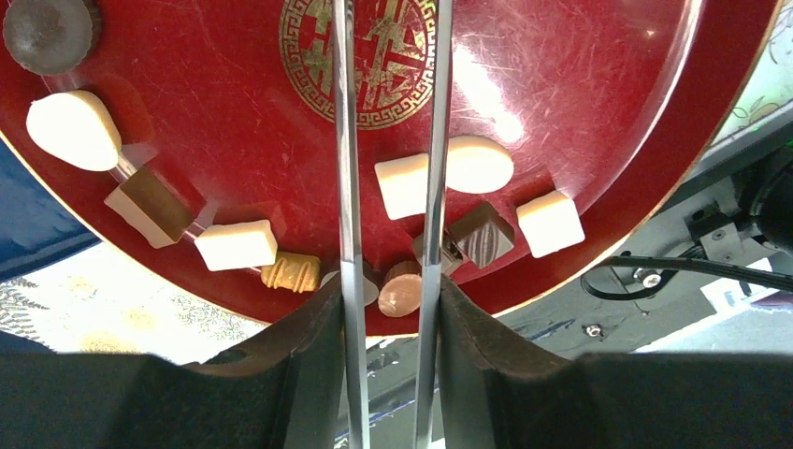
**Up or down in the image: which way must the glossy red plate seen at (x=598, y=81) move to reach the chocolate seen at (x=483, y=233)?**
down

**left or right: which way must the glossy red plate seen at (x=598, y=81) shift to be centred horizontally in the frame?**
left

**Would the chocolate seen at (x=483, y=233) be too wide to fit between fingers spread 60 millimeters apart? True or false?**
false

